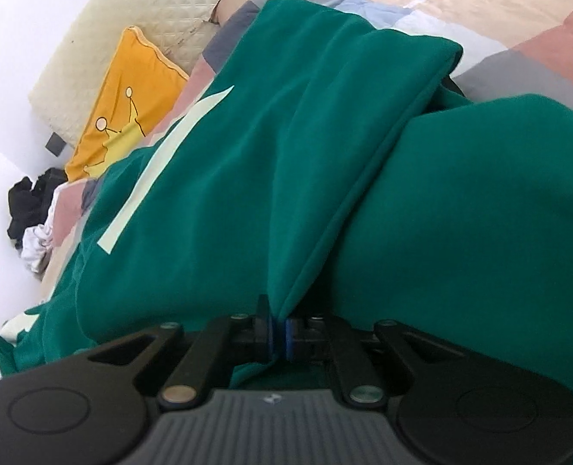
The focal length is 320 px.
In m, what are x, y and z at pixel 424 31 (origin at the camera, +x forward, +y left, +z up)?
(0.275, -0.153, 0.218)

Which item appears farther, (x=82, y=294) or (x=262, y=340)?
(x=82, y=294)

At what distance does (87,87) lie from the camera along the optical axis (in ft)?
2.988

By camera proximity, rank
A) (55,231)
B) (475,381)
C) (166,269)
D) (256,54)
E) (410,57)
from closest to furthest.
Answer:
1. (475,381)
2. (410,57)
3. (166,269)
4. (256,54)
5. (55,231)

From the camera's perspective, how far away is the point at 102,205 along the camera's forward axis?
31.5 cm

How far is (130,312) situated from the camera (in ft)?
0.628

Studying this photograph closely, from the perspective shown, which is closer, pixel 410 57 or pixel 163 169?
pixel 410 57

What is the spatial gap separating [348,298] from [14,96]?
1.623 metres

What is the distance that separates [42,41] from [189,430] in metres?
1.440

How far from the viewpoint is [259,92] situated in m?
0.235

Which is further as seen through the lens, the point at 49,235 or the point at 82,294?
the point at 49,235

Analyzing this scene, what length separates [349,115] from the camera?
0.138 m

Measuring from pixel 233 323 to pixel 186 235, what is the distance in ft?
0.333

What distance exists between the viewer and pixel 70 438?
37 millimetres

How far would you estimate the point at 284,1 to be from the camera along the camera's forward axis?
266mm

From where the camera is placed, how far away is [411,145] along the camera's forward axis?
112 millimetres

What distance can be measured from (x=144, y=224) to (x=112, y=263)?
3.9 cm

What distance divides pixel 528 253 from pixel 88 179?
3.374 feet

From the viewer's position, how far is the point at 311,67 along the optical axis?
0.702ft

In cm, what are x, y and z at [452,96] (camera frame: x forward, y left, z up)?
(13.2, -8.2, 6.6)

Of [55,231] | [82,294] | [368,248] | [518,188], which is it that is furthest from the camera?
[55,231]

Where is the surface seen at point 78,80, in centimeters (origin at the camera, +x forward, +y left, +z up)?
(89.1, 75.7, 55.3)

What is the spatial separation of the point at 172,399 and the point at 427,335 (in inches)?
2.71
